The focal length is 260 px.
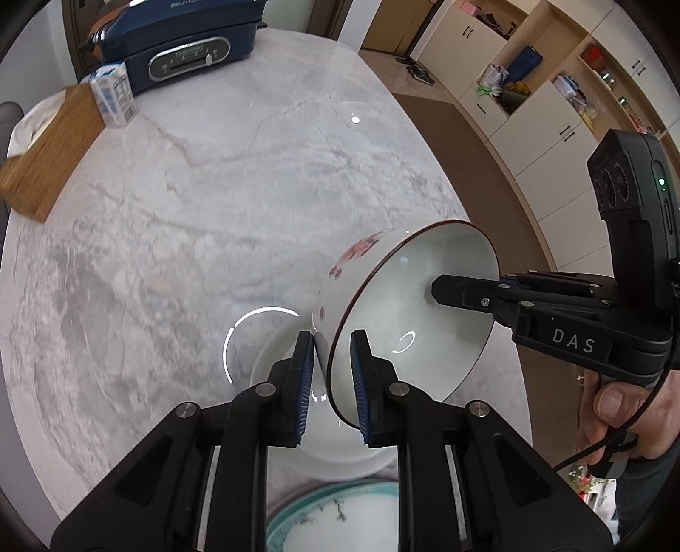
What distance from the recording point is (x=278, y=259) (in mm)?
314

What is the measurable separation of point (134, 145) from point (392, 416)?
48.3 cm

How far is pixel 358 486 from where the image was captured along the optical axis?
21.9 centimetres

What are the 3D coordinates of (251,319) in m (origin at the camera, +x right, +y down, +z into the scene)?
(-0.090, 0.052, 0.284)

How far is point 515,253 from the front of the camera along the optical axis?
162.7 centimetres

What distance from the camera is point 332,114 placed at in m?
0.42

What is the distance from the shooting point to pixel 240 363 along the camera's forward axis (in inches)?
10.46

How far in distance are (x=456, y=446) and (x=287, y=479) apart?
0.27 meters

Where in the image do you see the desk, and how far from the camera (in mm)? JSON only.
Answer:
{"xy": [213, 212], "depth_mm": 309}

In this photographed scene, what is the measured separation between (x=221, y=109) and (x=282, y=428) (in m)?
0.48

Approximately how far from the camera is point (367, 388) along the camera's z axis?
8.0 centimetres

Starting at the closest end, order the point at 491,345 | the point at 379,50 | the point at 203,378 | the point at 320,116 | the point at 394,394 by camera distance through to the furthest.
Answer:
the point at 394,394 < the point at 203,378 < the point at 491,345 < the point at 320,116 < the point at 379,50

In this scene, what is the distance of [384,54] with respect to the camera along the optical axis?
2234 millimetres

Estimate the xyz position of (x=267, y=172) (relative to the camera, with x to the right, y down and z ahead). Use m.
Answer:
(-0.091, -0.143, 0.348)

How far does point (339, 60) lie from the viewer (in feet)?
1.67

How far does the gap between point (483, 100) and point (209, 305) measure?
116.20 inches

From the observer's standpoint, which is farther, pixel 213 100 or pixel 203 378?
pixel 213 100

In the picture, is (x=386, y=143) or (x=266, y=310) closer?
(x=266, y=310)

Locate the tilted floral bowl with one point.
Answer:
(408, 306)

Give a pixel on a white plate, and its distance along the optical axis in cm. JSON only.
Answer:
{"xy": [340, 461], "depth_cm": 22.6}
